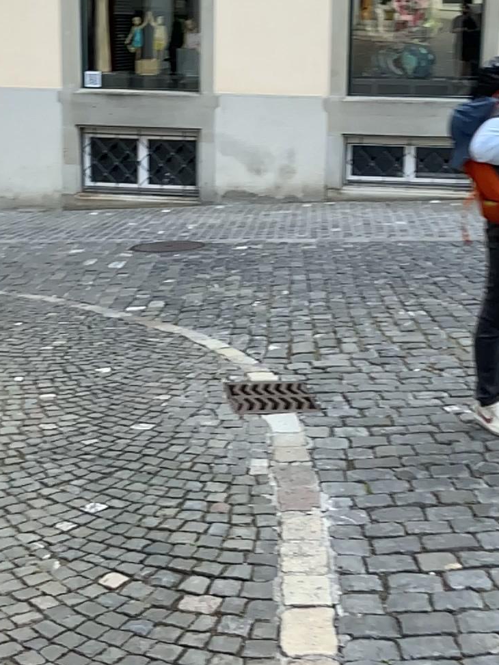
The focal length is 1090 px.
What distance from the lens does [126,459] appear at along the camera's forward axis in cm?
421

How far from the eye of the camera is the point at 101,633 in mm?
2924

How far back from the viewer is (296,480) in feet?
13.2

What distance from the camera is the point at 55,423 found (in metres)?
4.60

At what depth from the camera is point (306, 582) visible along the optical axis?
322 cm

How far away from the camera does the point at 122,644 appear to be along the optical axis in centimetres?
288

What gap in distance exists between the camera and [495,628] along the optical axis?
292 centimetres
